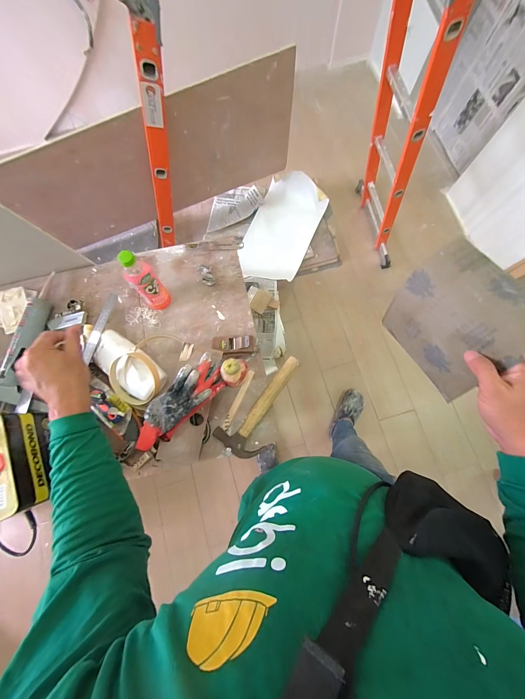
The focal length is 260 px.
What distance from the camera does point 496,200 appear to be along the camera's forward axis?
1.383 m

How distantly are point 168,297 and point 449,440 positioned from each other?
4.816 feet

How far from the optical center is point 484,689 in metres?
0.150

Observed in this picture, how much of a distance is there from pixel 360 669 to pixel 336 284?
1623 mm

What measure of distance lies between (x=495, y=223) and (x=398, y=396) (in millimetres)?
1069

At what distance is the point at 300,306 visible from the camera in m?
1.562

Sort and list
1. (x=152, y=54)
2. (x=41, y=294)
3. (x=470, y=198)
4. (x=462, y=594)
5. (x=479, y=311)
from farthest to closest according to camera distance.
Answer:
(x=470, y=198) > (x=41, y=294) > (x=152, y=54) > (x=479, y=311) > (x=462, y=594)

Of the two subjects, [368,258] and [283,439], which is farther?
[368,258]

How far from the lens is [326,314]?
156.6cm

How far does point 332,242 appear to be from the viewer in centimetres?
158.5

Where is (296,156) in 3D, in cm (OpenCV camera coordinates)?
(21.6, -124.5, 167.5)

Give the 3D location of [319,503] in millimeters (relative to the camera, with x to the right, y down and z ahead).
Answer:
(69, 185, 313)

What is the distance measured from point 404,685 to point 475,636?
0.065 metres

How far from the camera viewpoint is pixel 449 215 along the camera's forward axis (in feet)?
5.231

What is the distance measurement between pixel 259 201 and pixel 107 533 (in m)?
1.768

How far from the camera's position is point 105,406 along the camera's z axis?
0.615 metres

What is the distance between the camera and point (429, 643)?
172mm

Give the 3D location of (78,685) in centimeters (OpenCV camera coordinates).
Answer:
(-11.7, 21.4, 16.5)

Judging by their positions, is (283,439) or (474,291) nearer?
(474,291)

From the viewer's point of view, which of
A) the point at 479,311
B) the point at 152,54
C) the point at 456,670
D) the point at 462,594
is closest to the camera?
the point at 456,670

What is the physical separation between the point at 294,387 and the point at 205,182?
125.2 cm

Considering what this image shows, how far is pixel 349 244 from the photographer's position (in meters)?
1.674

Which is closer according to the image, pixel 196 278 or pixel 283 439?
pixel 196 278
